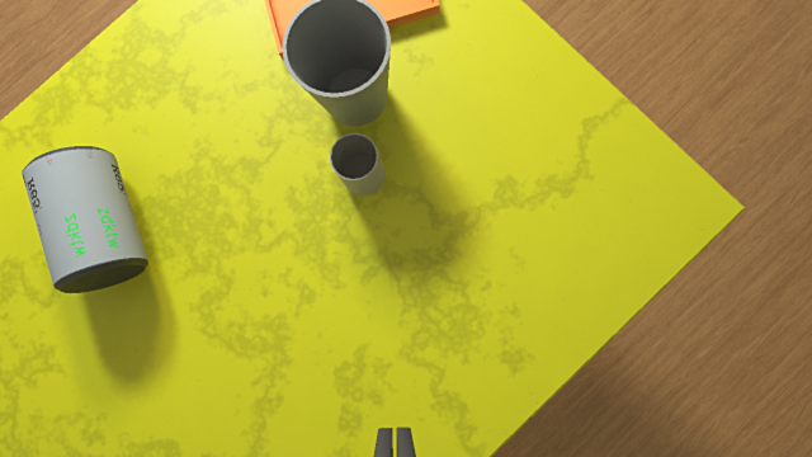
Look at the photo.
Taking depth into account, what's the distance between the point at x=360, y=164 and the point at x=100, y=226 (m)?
0.223 m
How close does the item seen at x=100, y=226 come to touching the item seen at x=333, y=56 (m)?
0.185 m
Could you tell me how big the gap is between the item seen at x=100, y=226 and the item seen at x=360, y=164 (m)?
0.181 m
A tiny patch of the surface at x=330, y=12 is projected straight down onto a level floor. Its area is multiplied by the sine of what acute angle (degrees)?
7°
